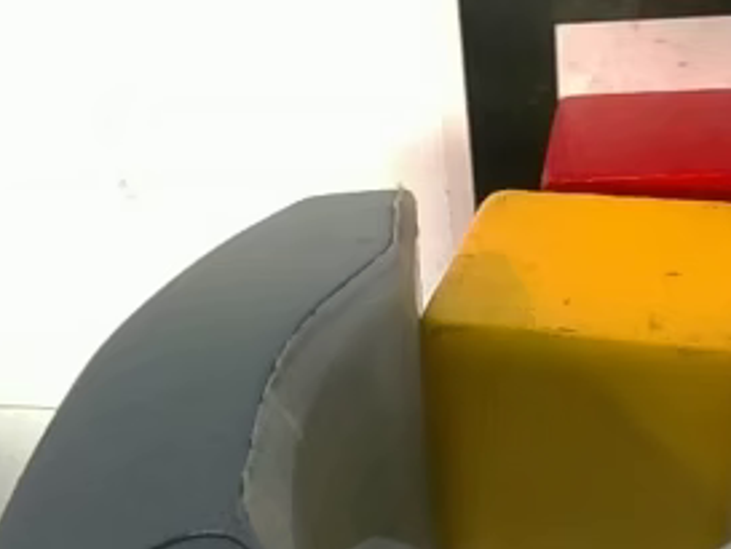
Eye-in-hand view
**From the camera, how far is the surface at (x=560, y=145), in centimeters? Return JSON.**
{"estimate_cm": 17.7}

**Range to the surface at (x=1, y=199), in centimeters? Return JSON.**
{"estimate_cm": 24.3}

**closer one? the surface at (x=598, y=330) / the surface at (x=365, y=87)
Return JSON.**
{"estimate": "surface at (x=598, y=330)"}

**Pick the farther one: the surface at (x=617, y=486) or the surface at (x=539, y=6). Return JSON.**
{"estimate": "surface at (x=539, y=6)"}

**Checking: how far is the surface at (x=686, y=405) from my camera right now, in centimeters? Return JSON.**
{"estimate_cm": 11.8}

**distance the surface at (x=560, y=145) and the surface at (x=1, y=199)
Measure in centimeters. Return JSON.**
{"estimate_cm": 13.4}

